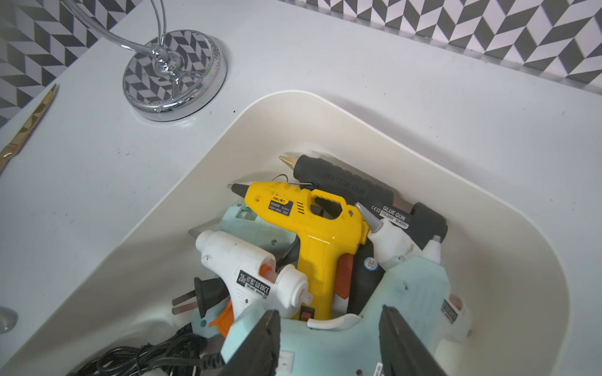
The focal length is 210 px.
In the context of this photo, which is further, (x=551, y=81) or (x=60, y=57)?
(x=60, y=57)

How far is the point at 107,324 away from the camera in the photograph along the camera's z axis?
0.632ft

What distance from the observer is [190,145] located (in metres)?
0.268

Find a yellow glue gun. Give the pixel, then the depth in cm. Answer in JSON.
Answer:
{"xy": [313, 221], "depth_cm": 17.2}

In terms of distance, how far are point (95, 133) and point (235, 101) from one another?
0.202 meters

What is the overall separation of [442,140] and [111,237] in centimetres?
39.5

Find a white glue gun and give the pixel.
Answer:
(241,260)

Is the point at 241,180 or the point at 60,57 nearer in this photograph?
the point at 241,180

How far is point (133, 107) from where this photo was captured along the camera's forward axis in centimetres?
29.3

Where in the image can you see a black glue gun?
[351, 186]

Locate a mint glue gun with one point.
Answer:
(416, 293)

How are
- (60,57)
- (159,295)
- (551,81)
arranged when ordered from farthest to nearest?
1. (60,57)
2. (551,81)
3. (159,295)

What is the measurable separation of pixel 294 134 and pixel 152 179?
0.596ft

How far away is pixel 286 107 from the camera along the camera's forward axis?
0.210 metres

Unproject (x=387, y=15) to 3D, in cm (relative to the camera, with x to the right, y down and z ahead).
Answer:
(12.2, -24.0, 30.9)

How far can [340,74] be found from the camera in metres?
0.291

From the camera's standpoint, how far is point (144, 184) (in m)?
0.257

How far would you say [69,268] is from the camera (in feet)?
0.756

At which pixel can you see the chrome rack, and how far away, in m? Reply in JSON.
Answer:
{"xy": [176, 97], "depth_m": 0.294}

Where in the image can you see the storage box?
[488,228]

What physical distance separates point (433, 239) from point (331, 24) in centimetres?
31.9

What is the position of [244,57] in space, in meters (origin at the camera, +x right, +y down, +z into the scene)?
(-0.090, -0.186, 0.314)

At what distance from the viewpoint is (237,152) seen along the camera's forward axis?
220 mm
